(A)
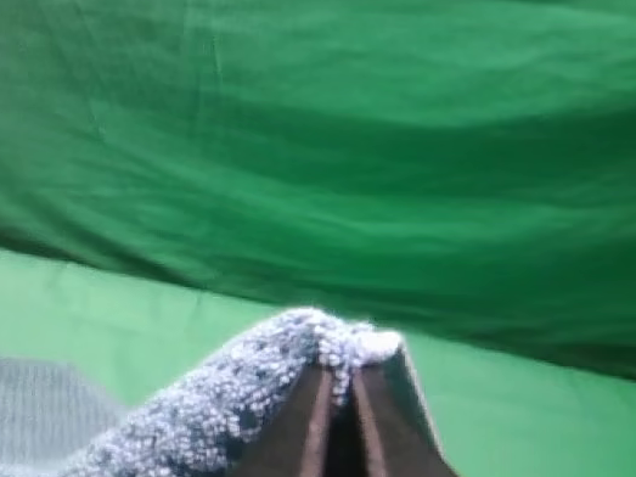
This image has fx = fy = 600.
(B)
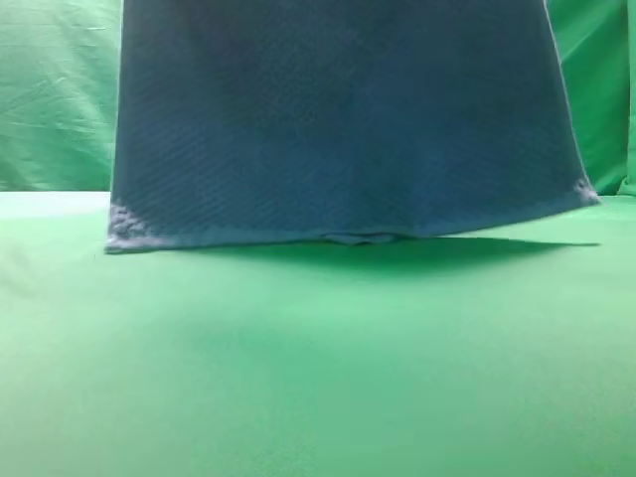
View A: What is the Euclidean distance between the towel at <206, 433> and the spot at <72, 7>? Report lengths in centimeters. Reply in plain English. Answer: Straight line: 40.8 cm.
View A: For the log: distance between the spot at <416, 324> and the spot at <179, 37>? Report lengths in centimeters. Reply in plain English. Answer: About 32.9 cm, straight-line.
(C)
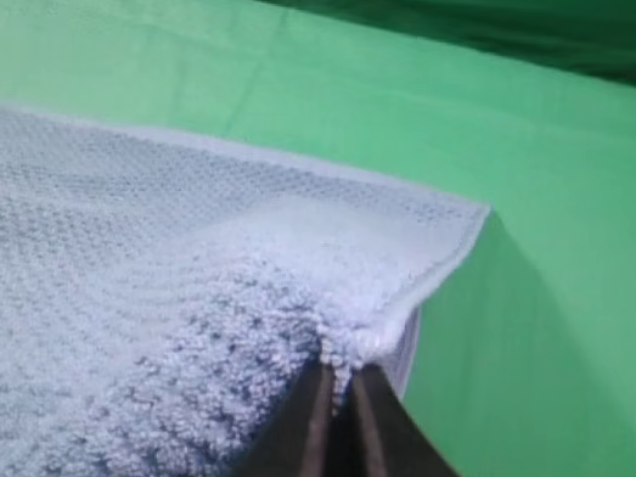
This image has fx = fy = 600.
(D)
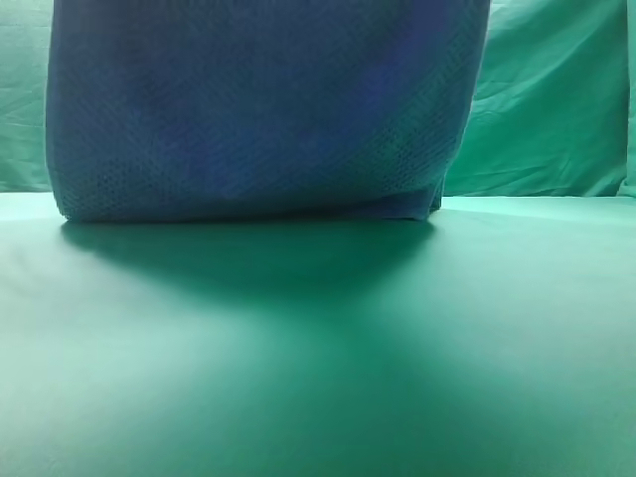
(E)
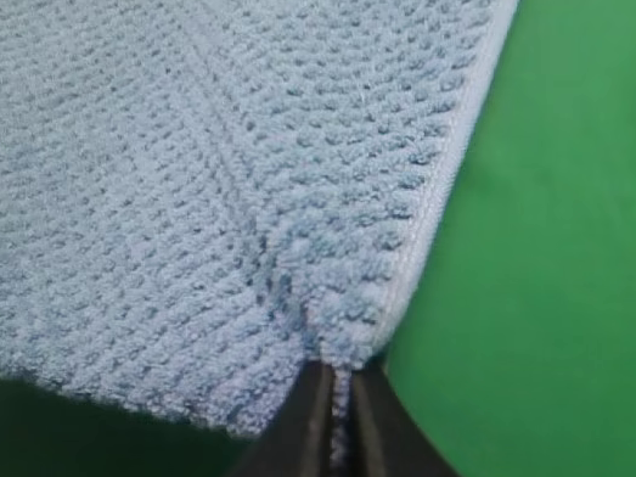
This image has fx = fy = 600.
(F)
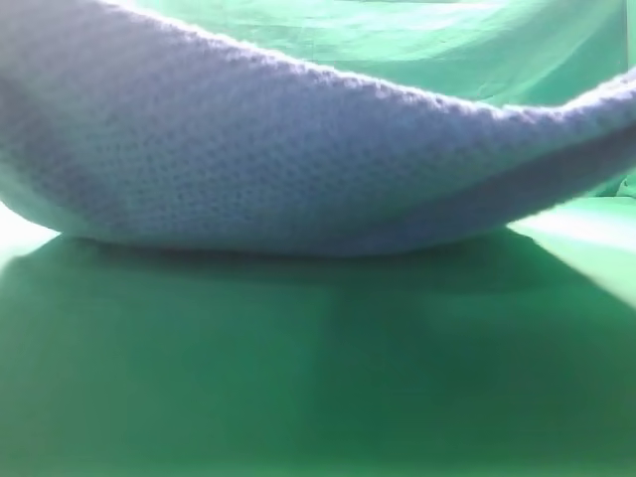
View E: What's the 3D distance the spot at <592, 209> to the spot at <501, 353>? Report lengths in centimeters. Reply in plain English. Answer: Roughly 6.4 cm in a straight line.
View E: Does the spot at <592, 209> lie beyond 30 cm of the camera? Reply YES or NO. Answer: NO
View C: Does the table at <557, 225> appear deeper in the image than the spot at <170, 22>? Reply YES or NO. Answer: NO
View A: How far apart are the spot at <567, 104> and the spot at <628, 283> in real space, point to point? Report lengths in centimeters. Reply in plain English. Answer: Looks like 18.5 cm.
